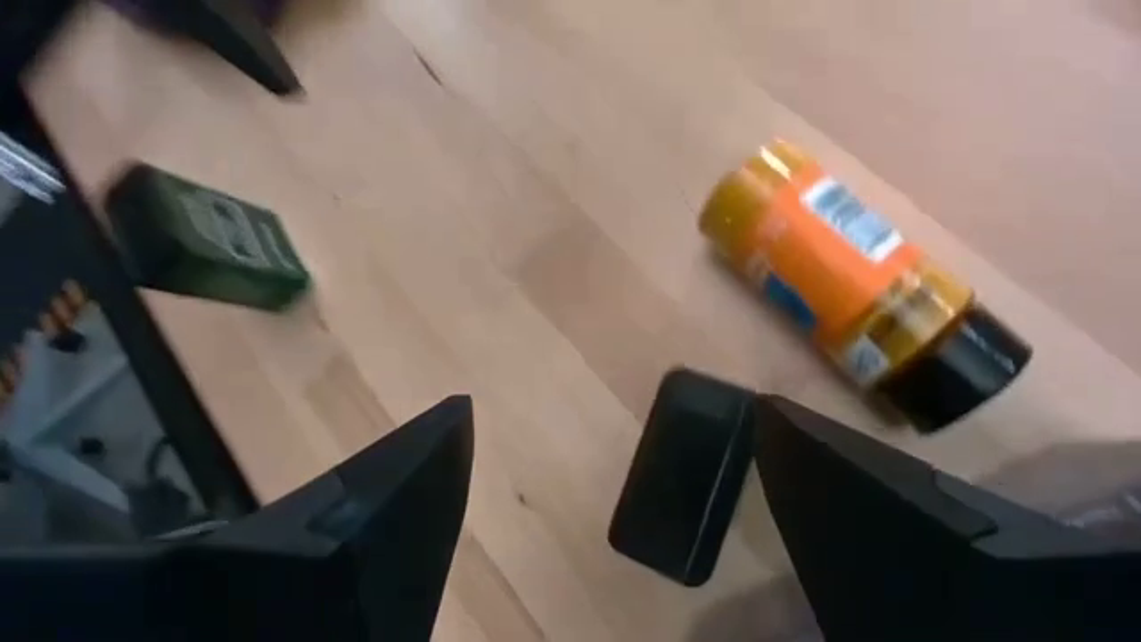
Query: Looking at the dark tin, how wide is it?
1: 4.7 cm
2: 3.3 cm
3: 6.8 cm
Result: 2: 3.3 cm
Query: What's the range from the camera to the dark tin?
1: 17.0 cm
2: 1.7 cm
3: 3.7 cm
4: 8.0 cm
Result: 1: 17.0 cm
